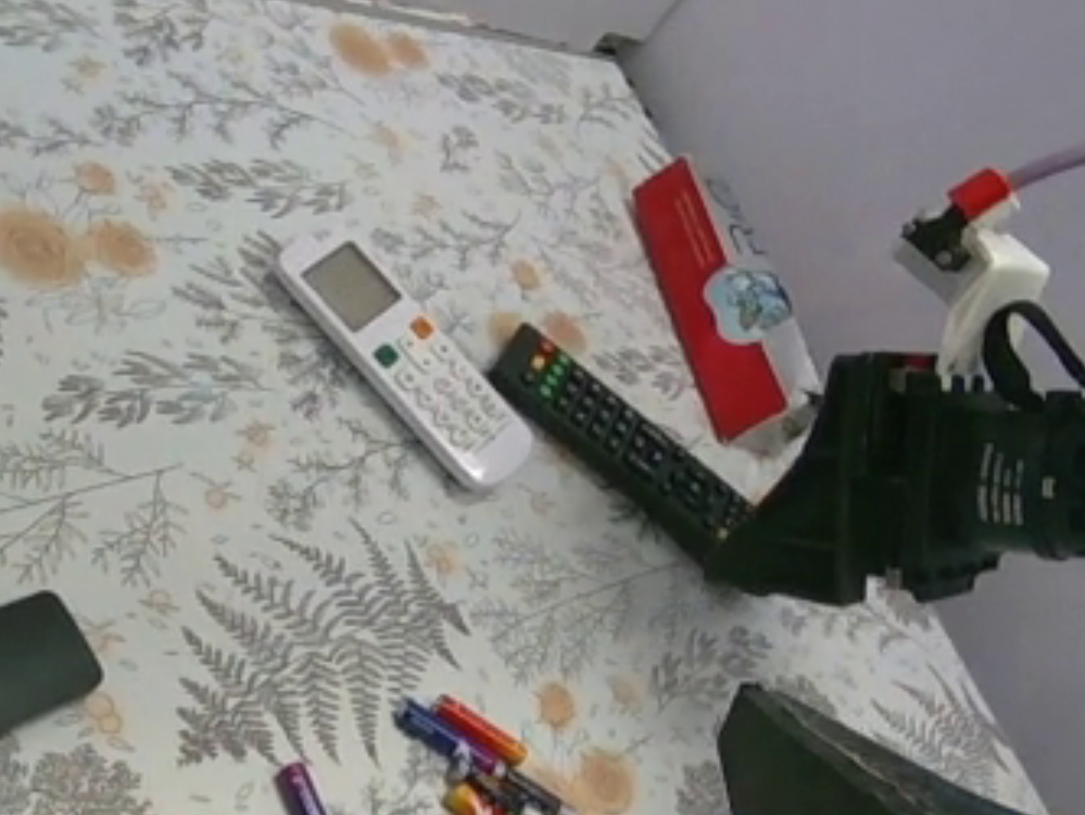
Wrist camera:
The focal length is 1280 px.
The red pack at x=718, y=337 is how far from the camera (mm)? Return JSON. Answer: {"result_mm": 741}
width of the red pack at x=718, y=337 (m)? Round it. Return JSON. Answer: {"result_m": 0.06}
